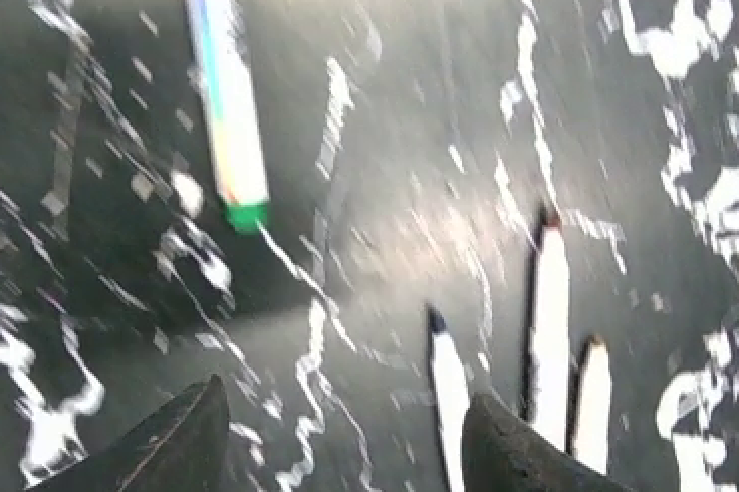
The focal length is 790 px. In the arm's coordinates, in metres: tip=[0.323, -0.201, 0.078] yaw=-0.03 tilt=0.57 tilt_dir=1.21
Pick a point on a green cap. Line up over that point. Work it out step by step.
Green cap: at (250, 219)
Spot straight below the gripper: (295, 293)
Gap right in the image ≈ -0.012 m
Gap up in the image ≈ 0.022 m
Image right, in the arm's axes = (cos(yaw), sin(yaw)) = (cos(-0.03), sin(-0.03)) = (1.000, -0.030)
Image up, in the arm's axes = (-sin(yaw), cos(yaw)) = (0.030, 1.000)
Move = gap right × image right + gap up × image up = -0.012 × (1.000, -0.030) + 0.022 × (0.030, 1.000) = (-0.011, 0.022) m
Goal = tip + move = (0.323, -0.201) + (-0.011, 0.022) = (0.312, -0.179) m
Length of the move = √((-0.011)² + 0.022²) = 0.025 m
Lined up already (within 0.02 m)? 0.025 ≥ 0.02, so no
